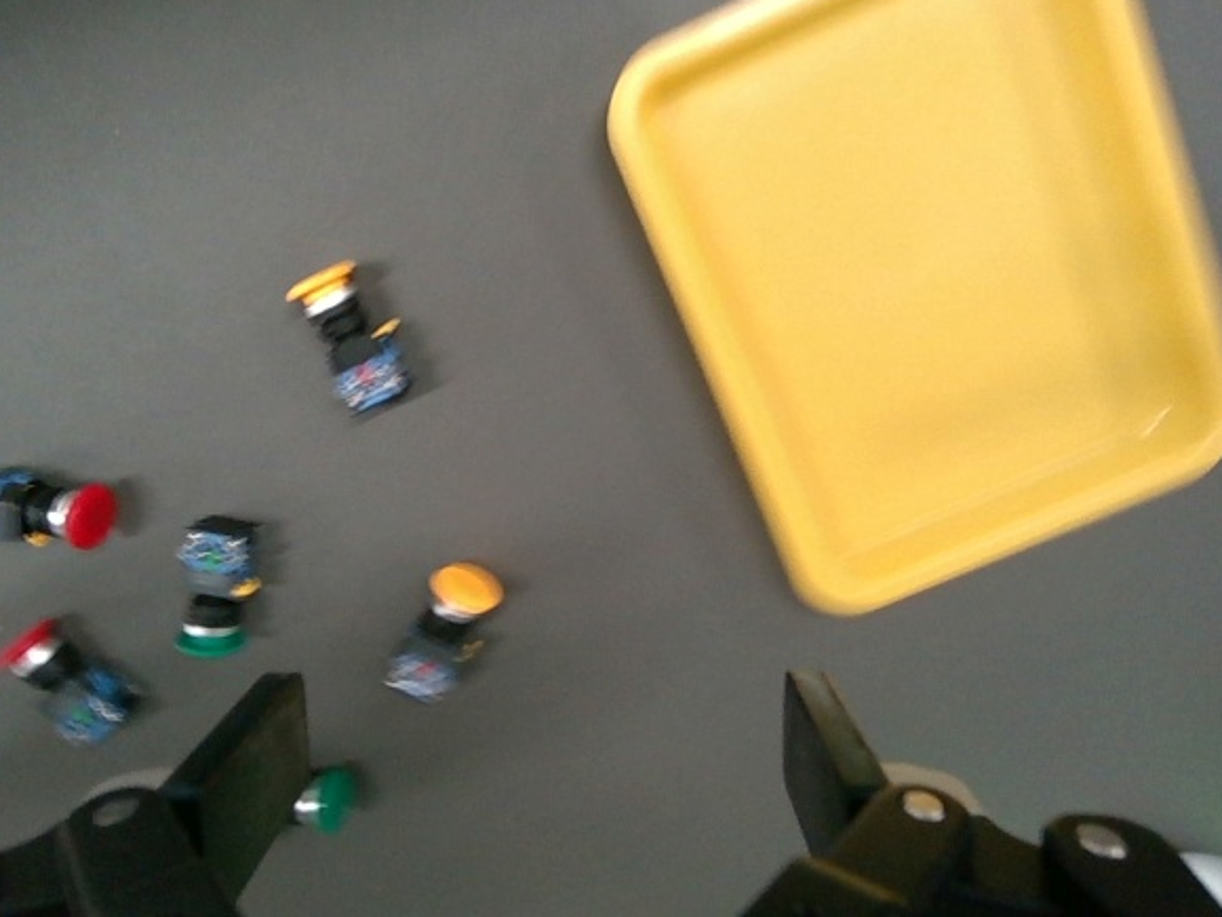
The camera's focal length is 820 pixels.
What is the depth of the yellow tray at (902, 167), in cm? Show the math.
Actual size ≈ 26.9 cm
Edge pixels: (694, 343), (1178, 146)
Apparent size = √((1178 − 694)² + (343 − 146)²) = 523 px
Depth = focal length × actual size / apparent size = 820 × 26.9 / 523 = 42.2 cm
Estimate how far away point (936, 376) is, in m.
0.474
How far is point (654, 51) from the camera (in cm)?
41.2
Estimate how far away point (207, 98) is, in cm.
44.6
